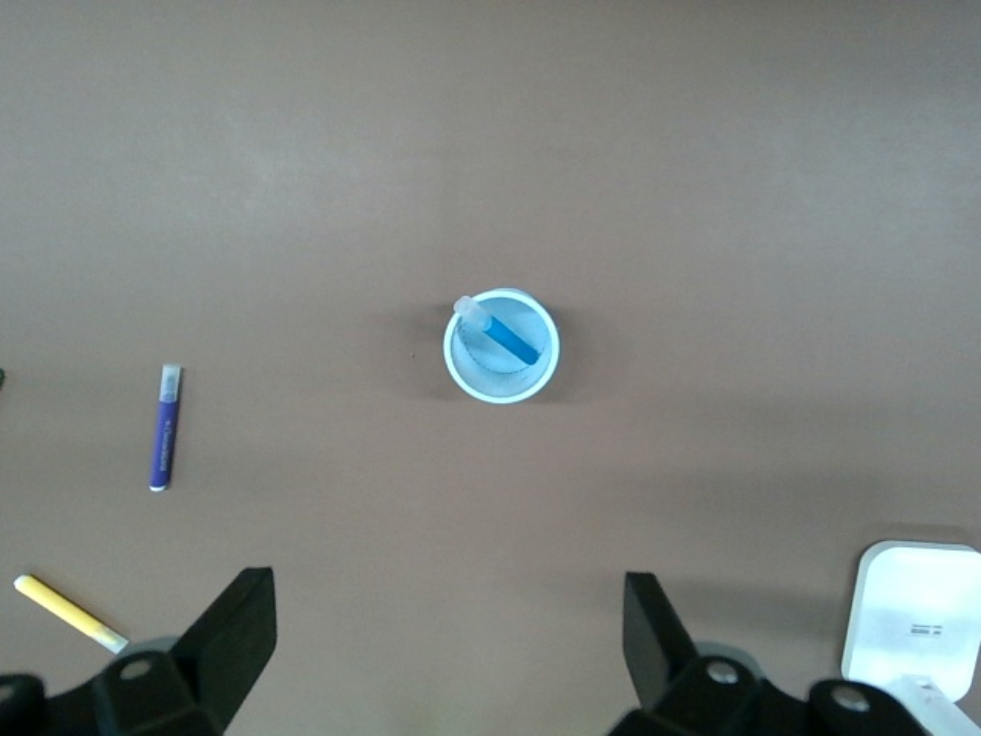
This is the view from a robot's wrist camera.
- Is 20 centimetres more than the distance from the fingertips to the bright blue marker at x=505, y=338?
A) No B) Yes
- A
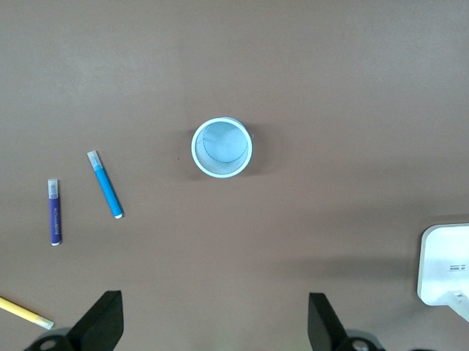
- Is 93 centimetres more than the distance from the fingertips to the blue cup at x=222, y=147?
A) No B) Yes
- B
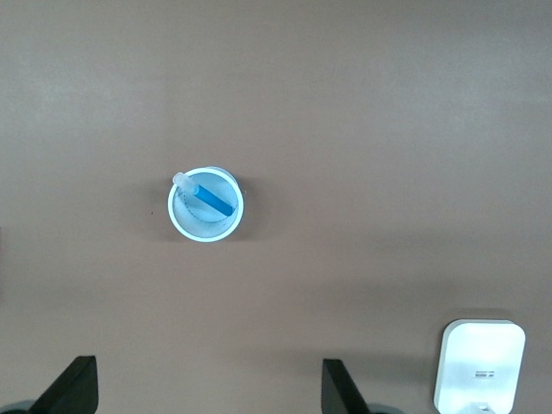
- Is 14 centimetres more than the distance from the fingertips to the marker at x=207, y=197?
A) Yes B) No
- B
